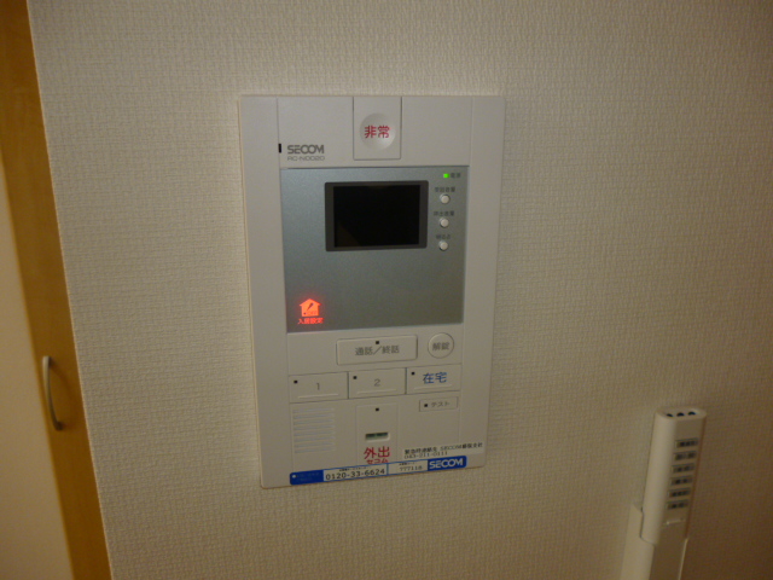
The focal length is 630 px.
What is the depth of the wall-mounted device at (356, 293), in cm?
45.9
